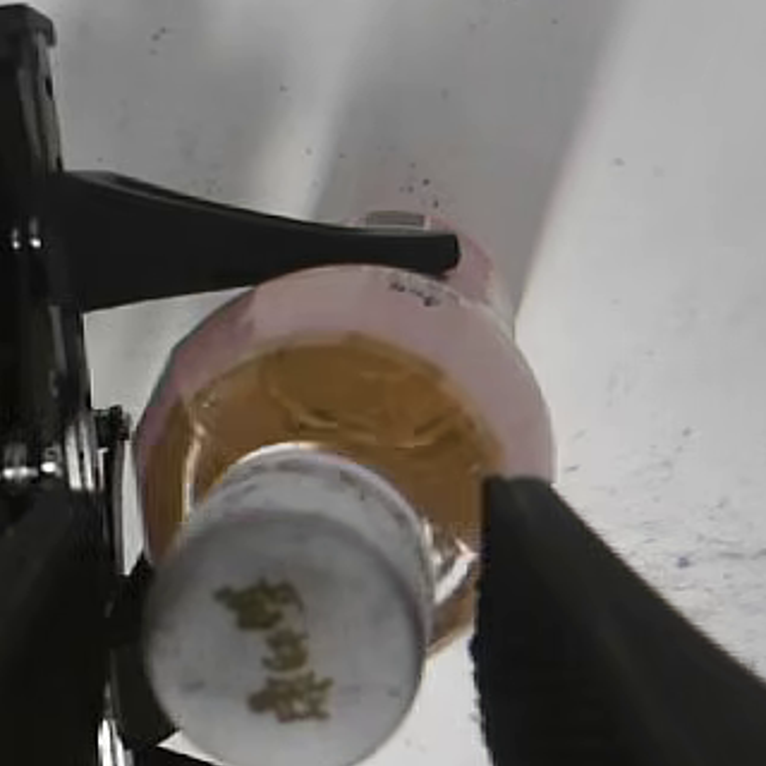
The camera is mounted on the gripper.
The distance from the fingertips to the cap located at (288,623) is 0.7 centimetres.
